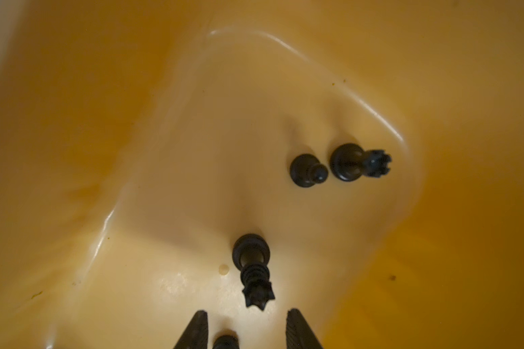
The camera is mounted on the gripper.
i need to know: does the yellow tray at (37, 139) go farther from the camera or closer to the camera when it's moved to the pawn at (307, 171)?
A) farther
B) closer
A)

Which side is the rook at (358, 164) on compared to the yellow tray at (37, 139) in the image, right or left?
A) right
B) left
A)

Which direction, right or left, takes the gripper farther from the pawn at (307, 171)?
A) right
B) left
B)

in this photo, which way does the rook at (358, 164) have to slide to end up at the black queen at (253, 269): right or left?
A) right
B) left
B)

